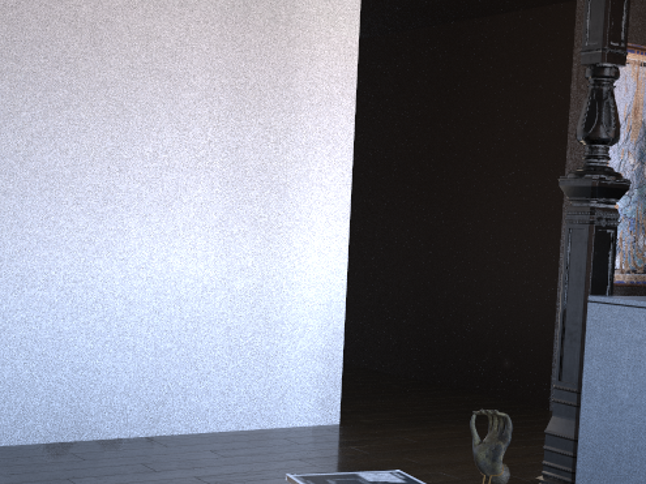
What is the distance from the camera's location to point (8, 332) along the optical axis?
5.10 meters

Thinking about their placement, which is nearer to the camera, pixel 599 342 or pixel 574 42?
pixel 599 342

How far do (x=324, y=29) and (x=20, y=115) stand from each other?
63.4 inches

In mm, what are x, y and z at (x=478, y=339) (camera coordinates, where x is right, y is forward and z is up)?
(1005, 7426, -633)

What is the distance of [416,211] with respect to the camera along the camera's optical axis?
8.03 meters

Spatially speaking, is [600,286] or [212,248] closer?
[600,286]

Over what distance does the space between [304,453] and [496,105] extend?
3062 millimetres

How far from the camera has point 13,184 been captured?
509 centimetres

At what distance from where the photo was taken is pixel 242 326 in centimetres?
570

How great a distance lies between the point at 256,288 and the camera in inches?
226

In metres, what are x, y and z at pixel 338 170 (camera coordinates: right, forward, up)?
(0.08, 5.97, 0.36)

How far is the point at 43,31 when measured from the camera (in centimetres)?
514

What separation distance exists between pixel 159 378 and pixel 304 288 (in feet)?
2.92

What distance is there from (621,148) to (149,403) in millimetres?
3314

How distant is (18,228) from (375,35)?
407cm

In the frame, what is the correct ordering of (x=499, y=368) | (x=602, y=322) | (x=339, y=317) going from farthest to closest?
1. (x=499, y=368)
2. (x=339, y=317)
3. (x=602, y=322)

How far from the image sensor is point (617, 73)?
14.1 feet

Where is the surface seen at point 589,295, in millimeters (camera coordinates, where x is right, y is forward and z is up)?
(993, 4269, -199)

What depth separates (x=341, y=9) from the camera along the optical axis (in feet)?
19.5

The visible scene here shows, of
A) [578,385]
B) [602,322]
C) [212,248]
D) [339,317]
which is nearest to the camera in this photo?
[602,322]

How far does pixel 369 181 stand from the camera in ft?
28.0

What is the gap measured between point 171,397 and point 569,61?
122 inches
